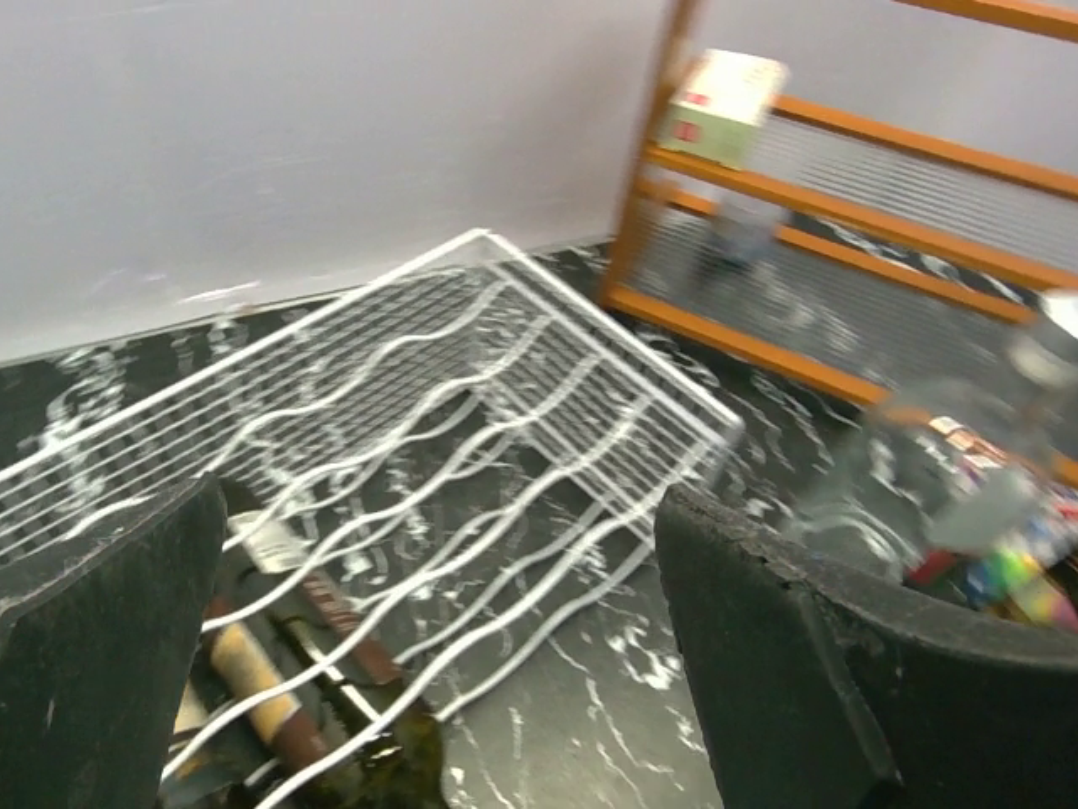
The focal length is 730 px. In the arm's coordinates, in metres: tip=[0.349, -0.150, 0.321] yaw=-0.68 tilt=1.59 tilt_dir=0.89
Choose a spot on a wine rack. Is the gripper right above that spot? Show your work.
Wine rack: pixel (460, 361)
Going straight down, the gripper lands: below the picture
Error right in the picture ≈ 0.031 m
Error up in the picture ≈ 0.331 m
Picture right, in the arm's axes = (cos(yaw), sin(yaw)) = (cos(-0.68), sin(-0.68)) = (0.778, -0.629)
Picture up, in the arm's axes = (-sin(yaw), cos(yaw)) = (0.629, 0.778)
Move = error right × picture right + error up × picture up = 0.031 × (0.778, -0.629) + 0.331 × (0.629, 0.778) = (0.232, 0.238) m
New position = tip + move = (0.349, -0.150) + (0.232, 0.238) = (0.581, 0.088) m
Distance to move = √(0.232² + 0.238²) = 0.332 m
Lined up (within 0.02 m)? 0.332 ≥ 0.02, so no
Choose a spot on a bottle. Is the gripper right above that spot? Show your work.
Bottle: pixel (932, 484)
Going straight down, the gripper lands: below the picture
Error right in the picture ≈ 0.255 m
Error up in the picture ≈ 0.125 m
Picture right, in the arm's axes = (cos(yaw), sin(yaw)) = (cos(-0.68), sin(-0.68)) = (0.778, -0.629)
Picture up, in the arm's axes = (-sin(yaw), cos(yaw)) = (0.629, 0.778)
Move = error right × picture right + error up × picture up = 0.255 × (0.778, -0.629) + 0.125 × (0.629, 0.778) = (0.277, -0.063) m
New position = tip + move = (0.349, -0.150) + (0.277, -0.063) = (0.626, -0.213) m
Distance to move = √(0.277² + (-0.063)²) = 0.284 m
Lined up (within 0.02 m)? 0.284 ≥ 0.02, so no
